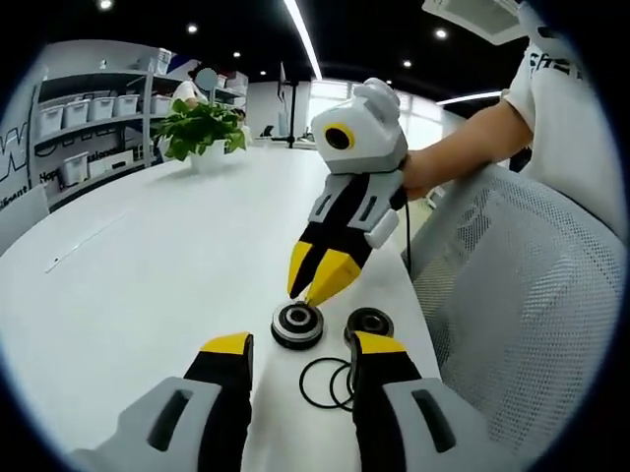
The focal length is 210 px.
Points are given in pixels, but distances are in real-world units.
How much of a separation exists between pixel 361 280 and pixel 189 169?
35.88 inches

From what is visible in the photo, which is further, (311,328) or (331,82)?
(331,82)

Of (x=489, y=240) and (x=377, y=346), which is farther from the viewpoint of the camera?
(x=489, y=240)

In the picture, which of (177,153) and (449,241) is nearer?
(449,241)

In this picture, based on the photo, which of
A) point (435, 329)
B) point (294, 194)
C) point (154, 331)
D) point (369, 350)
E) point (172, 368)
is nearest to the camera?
point (369, 350)

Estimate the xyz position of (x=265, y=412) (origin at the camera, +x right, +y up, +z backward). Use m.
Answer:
(-0.031, -0.118, -0.103)

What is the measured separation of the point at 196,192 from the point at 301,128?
17.030 feet

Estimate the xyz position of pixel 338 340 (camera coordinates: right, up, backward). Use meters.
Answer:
(0.023, -0.088, -0.166)

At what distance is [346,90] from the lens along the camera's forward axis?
4.469 m

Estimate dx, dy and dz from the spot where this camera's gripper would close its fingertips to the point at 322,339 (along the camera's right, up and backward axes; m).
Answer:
(0.006, -0.028, -0.050)

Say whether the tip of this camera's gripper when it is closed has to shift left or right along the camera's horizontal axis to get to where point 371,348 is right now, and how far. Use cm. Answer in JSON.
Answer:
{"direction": "right", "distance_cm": 2.6}

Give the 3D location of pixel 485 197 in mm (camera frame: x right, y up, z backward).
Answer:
(223, 54, -193)

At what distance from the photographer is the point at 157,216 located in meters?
0.352

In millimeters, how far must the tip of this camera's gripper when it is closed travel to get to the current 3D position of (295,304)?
62

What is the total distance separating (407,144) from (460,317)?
20.2 cm

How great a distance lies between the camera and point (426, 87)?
3.557m

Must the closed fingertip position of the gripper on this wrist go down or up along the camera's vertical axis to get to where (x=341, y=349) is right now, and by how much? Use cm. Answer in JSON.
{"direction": "down", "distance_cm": 3.5}

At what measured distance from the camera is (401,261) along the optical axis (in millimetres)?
289

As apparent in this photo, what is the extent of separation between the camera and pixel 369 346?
3.56 inches

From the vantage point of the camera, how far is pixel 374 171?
0.576 ft

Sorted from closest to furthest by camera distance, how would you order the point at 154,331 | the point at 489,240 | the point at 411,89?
the point at 154,331
the point at 489,240
the point at 411,89

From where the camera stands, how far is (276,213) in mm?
401

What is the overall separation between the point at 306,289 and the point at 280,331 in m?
0.073

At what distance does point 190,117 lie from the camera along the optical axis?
57.6 centimetres

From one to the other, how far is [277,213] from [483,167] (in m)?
0.370

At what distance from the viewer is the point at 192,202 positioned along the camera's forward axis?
43.3 centimetres

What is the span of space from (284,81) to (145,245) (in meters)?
2.137
